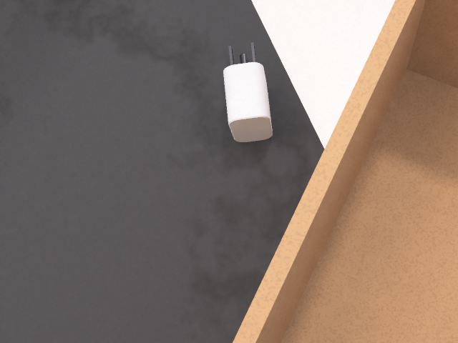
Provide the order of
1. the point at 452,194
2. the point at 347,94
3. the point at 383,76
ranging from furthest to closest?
1. the point at 347,94
2. the point at 452,194
3. the point at 383,76

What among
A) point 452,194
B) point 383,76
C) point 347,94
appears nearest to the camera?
point 383,76

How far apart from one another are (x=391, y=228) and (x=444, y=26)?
0.357 ft

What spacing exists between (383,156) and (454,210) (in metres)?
0.047

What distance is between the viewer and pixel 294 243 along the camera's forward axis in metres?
0.255

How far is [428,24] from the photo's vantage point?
0.339 meters

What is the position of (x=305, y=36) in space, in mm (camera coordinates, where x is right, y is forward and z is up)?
(46, 412, 82)

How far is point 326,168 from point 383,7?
18.6cm

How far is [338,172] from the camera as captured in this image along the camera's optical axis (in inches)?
10.69

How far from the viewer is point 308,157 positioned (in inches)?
15.32

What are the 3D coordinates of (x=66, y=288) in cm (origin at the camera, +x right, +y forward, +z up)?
(-9.2, 38.6, -6.6)

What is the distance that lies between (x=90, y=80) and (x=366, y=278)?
0.668ft

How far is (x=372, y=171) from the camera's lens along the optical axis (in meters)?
0.379

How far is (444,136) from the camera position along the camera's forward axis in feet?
1.244

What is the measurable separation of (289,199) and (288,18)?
114mm

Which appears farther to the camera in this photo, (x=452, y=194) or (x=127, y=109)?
(x=127, y=109)

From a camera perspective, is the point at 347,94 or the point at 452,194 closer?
the point at 452,194

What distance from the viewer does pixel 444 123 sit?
38.1 centimetres

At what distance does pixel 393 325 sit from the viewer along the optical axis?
1.163 feet

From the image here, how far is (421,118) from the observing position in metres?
0.384

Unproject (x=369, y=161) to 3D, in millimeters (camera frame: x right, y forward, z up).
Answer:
(79, 381, 6)

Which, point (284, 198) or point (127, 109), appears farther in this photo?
point (127, 109)

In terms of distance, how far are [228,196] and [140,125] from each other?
7.0cm
